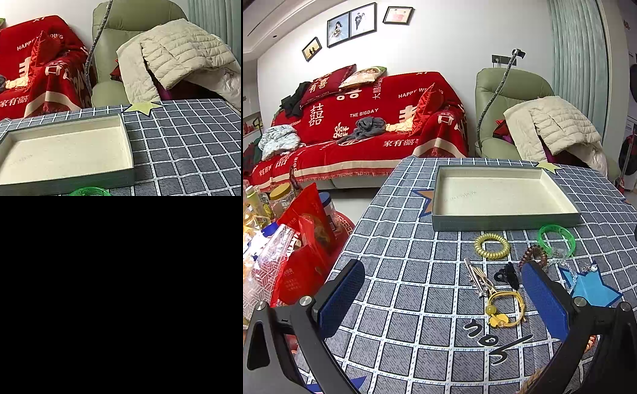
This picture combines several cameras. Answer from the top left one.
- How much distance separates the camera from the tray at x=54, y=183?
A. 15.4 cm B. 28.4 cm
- B
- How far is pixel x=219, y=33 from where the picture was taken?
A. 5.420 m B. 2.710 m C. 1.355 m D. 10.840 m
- C
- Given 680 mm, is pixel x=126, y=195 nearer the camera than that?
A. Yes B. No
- A
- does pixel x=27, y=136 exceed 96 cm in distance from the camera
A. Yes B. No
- B
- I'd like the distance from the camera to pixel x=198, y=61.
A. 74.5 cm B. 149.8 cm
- A
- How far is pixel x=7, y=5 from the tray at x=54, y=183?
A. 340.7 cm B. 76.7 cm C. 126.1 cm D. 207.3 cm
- D
